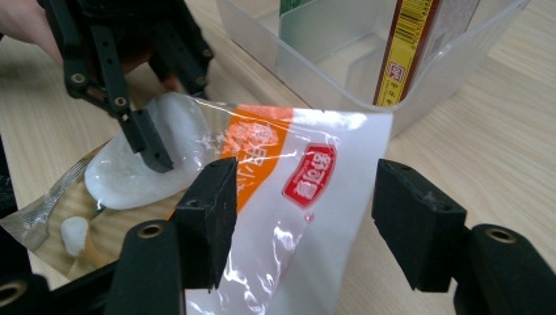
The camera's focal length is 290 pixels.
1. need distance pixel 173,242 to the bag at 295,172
About 111 mm
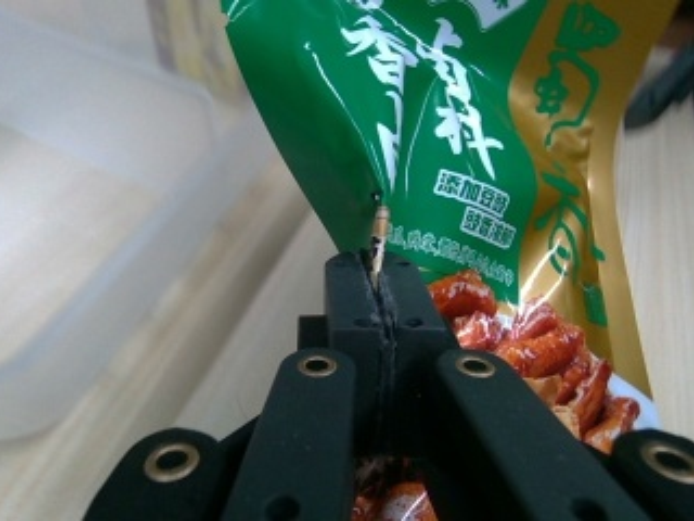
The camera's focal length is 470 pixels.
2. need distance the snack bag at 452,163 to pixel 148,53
About 199 mm
